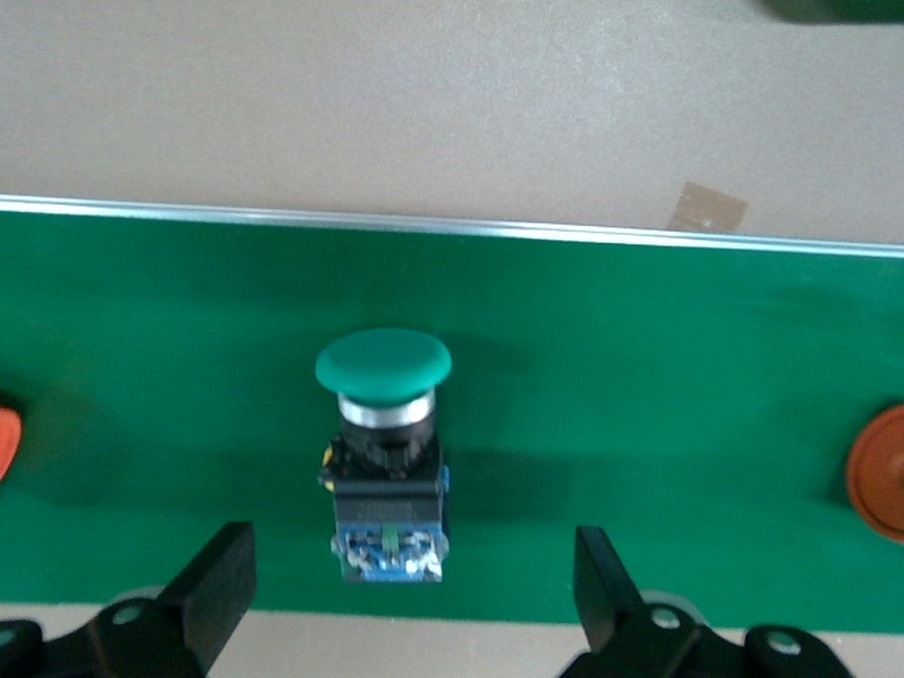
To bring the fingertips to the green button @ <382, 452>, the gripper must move 11 mm left, 26 mm up and 4 mm forward.
